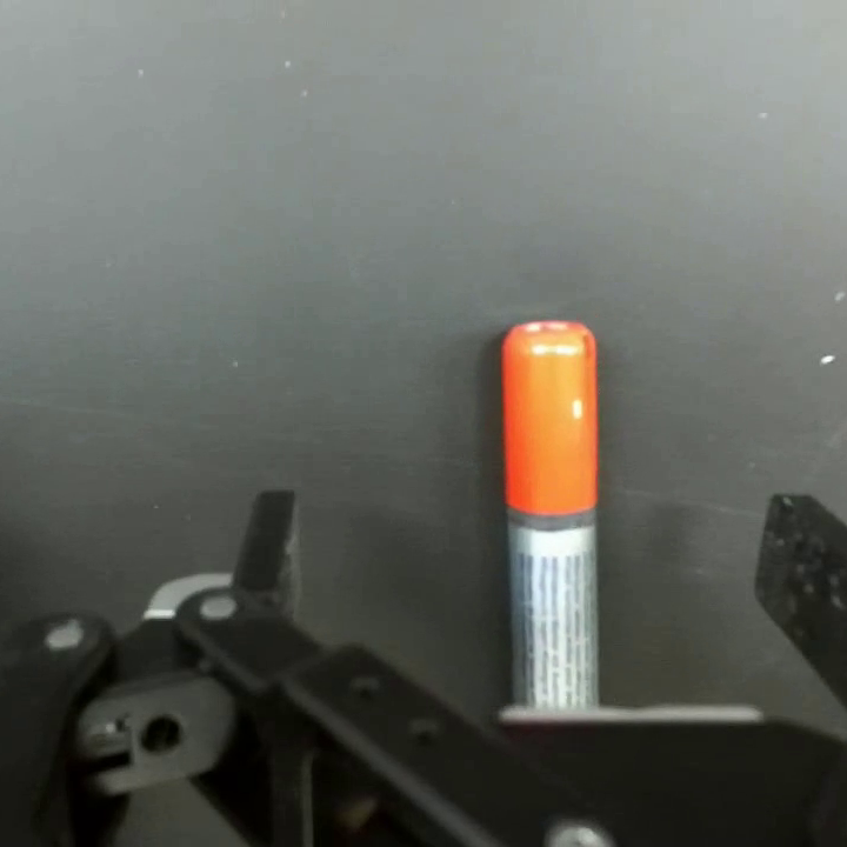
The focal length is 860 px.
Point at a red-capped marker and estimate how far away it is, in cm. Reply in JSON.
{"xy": [551, 519], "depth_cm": 17.0}
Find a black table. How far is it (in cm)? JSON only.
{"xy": [87, 234], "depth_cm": 17.4}
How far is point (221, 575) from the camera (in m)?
0.190
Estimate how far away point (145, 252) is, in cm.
17.5
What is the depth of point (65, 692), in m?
0.097
